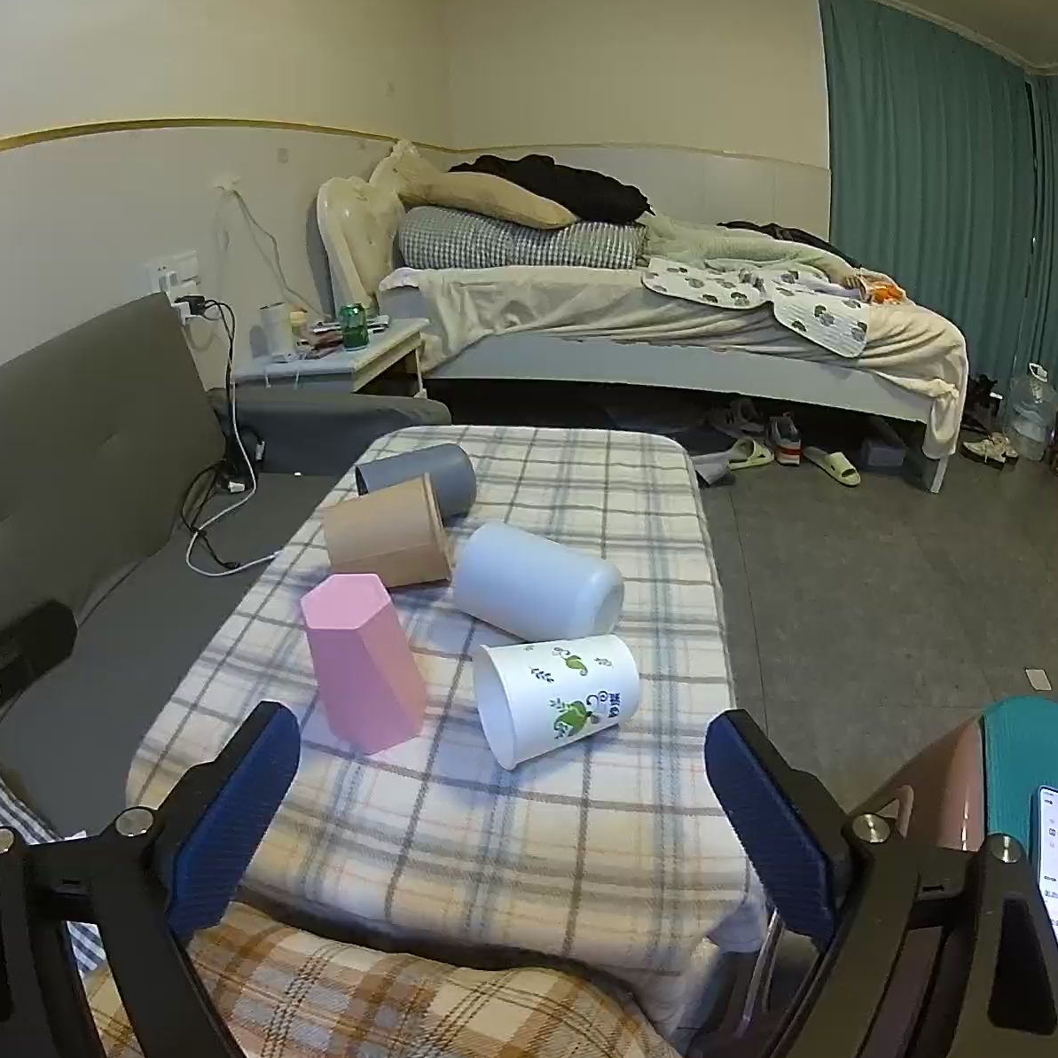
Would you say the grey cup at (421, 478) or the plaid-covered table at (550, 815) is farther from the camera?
grey cup
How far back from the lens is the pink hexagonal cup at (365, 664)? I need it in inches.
11.3
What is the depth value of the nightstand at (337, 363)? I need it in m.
1.216
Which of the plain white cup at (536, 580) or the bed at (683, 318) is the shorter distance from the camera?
plain white cup
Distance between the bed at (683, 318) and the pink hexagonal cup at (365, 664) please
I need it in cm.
152.6
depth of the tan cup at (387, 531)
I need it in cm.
40.3
